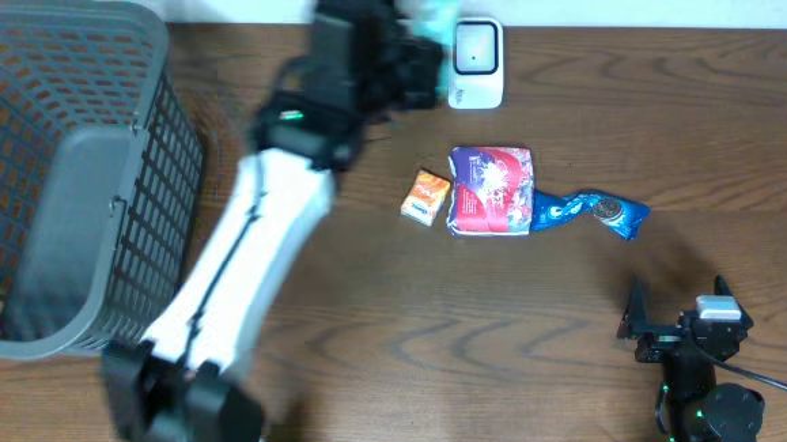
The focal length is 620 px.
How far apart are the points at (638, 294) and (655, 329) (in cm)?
5.2
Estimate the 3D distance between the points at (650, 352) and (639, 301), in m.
0.060
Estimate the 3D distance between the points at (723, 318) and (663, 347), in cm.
11.4
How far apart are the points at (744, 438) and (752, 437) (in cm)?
0.8
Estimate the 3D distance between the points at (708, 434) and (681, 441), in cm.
6.1
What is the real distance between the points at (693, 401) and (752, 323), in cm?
13.9
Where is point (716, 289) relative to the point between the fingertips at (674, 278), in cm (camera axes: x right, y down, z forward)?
4.9, 1.3, -0.7
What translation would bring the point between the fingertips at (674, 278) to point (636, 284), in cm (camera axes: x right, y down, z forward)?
-5.3, 0.7, -1.7
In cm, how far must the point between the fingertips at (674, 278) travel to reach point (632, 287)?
5.6
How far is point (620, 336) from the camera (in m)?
0.744
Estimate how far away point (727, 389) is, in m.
0.605
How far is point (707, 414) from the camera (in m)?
0.595
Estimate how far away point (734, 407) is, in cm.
59.8
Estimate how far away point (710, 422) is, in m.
0.593
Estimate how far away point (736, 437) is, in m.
0.585
